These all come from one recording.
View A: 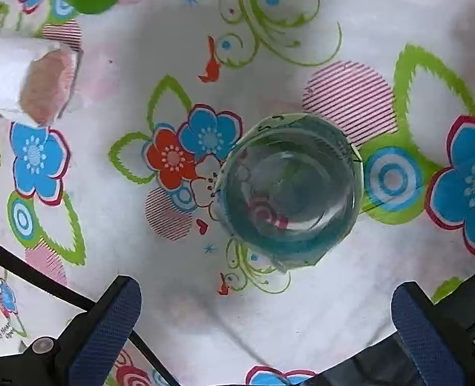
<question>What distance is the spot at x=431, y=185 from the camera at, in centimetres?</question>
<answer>16 centimetres.</answer>
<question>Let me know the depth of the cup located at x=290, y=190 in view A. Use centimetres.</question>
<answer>12 centimetres.</answer>
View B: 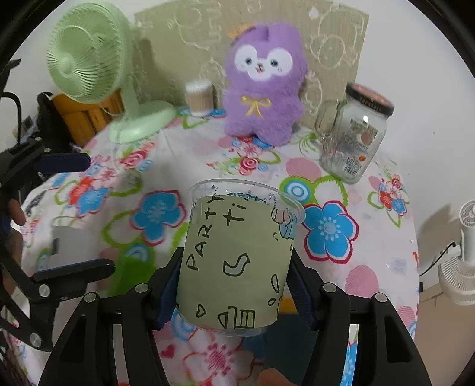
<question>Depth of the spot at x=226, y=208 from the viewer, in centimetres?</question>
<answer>8 centimetres.</answer>
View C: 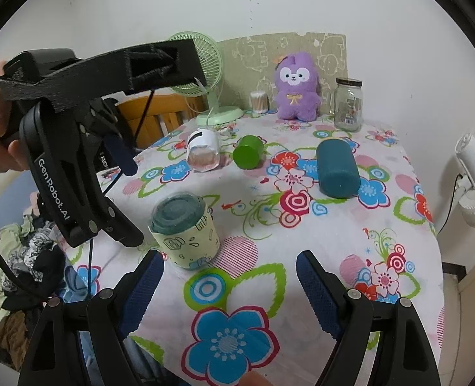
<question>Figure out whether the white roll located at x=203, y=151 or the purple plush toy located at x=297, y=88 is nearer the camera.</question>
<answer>The white roll.</answer>
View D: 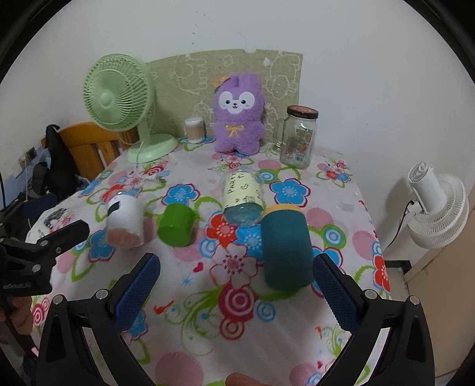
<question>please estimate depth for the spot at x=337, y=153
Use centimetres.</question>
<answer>48 centimetres.</answer>
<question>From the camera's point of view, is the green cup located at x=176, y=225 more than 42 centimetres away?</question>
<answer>No.</answer>
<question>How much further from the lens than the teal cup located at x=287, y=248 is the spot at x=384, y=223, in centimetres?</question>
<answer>42 centimetres.</answer>
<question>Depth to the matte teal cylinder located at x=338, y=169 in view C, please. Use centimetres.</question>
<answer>24 centimetres.</answer>
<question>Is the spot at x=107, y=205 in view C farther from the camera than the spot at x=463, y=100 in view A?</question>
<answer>No.</answer>
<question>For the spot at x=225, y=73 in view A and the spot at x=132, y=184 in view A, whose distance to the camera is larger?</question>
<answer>The spot at x=132, y=184 in view A.</answer>
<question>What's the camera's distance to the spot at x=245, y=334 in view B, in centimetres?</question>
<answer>6 centimetres.</answer>
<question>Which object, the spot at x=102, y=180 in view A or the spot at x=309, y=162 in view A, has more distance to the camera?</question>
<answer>The spot at x=102, y=180 in view A.</answer>
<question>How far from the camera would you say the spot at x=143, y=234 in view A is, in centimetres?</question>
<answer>22 centimetres.</answer>
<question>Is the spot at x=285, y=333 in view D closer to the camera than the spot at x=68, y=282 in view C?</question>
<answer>Yes.</answer>
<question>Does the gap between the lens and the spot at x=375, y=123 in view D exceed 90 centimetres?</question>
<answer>No.</answer>
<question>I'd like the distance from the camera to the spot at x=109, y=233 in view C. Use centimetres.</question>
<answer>11 centimetres.</answer>
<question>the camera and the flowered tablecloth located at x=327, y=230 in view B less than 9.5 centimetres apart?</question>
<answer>No.</answer>
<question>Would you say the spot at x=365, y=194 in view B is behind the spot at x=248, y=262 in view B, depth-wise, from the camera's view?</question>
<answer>Yes.</answer>
